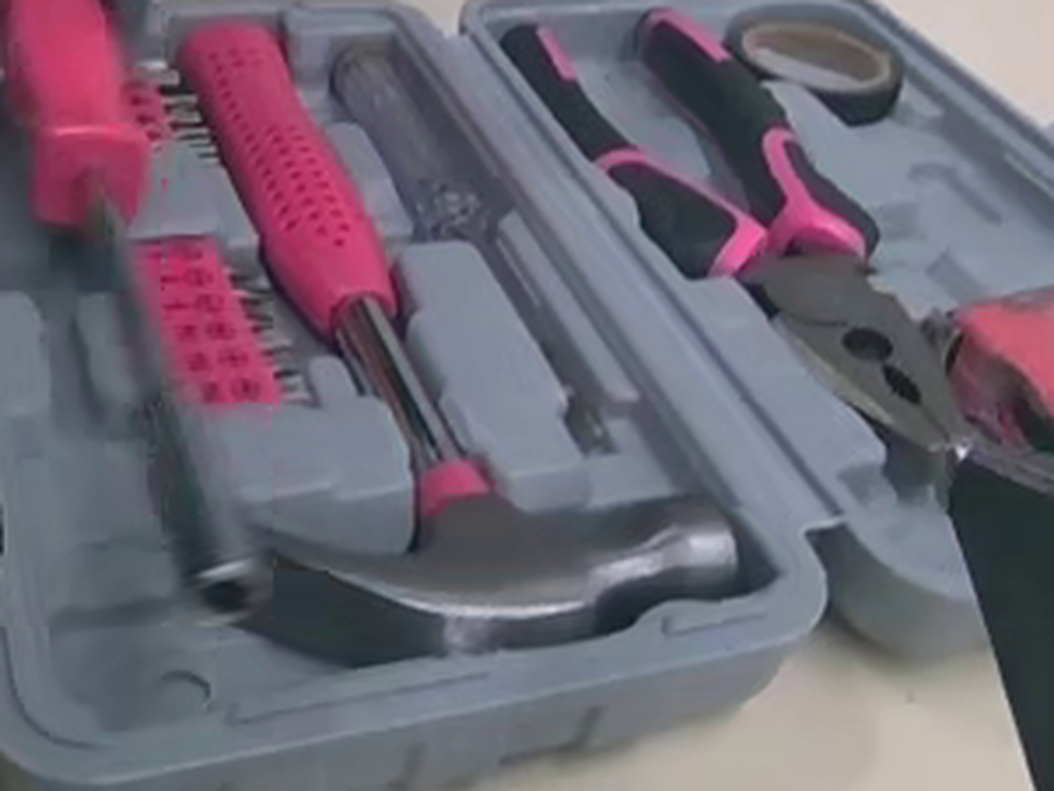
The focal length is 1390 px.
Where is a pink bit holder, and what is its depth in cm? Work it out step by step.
Location: (204, 320)
Endpoints: (162, 339), (245, 311)
Size in the image = sqrt((245 - 162)^2 + (339 - 311)^2) = 88 px
True size ≈ 1.6 cm
Depth = focal length * true size / size in the image = 1390 * 1.6 / 88 = 25.3 cm
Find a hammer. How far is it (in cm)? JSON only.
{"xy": [491, 558], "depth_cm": 20.5}
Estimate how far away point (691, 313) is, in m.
0.257
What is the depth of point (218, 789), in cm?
17.4
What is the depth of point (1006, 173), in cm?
32.2
